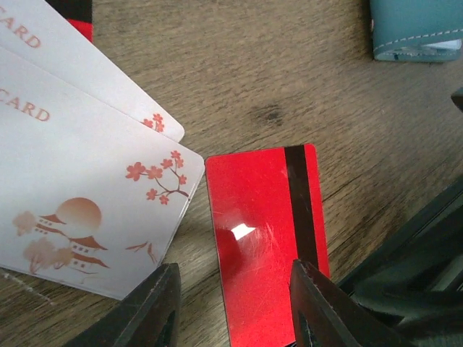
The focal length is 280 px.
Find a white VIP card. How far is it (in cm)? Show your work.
Pixel: (98, 188)
Edge pixels: (24, 272), (105, 104)
Apparent size = √((105 - 24)² + (272 - 104)²) = 187 px
Real size ≈ 5.5 cm
Depth = focal length · real size / apparent size = 280 · 5.5 / 187 = 8.2 cm
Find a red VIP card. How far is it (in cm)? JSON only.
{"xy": [265, 194], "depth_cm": 11.8}
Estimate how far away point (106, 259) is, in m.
0.091
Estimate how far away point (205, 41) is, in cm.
10.7
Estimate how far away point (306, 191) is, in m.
0.128
